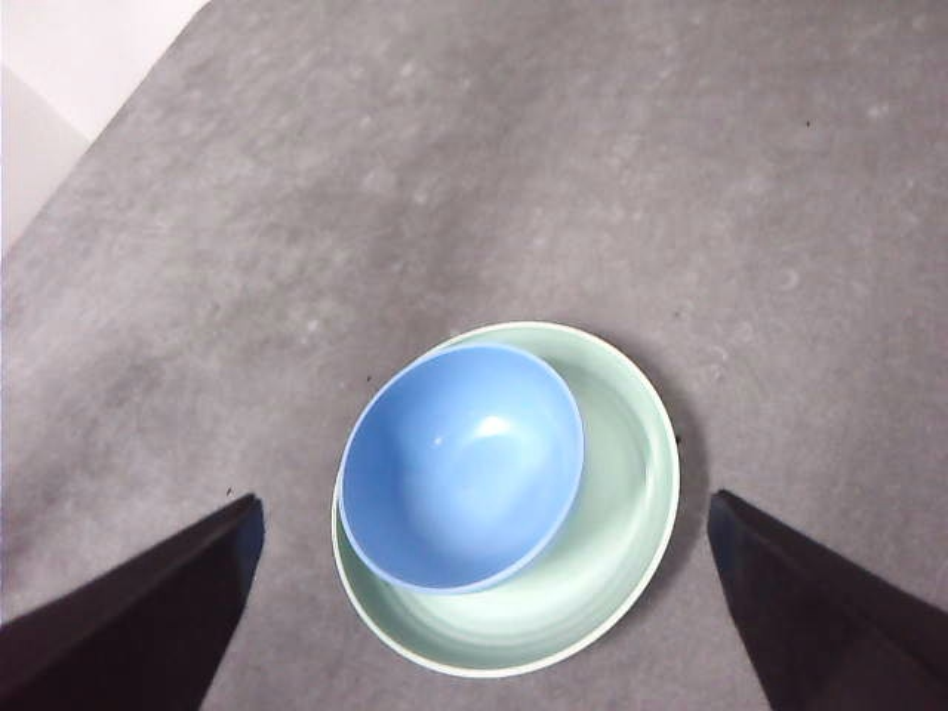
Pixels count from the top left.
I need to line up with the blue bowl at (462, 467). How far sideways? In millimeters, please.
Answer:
Left 14 mm.
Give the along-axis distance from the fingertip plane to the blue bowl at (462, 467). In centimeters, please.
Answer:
24.3 cm.
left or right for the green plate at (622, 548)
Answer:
Right.
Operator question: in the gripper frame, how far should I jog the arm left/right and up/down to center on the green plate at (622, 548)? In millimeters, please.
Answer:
Right 70 mm and down 145 mm.
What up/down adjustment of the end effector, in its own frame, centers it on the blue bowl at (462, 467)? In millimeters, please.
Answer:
Down 136 mm.
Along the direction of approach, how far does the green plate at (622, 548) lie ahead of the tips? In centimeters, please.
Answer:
17.9 cm.
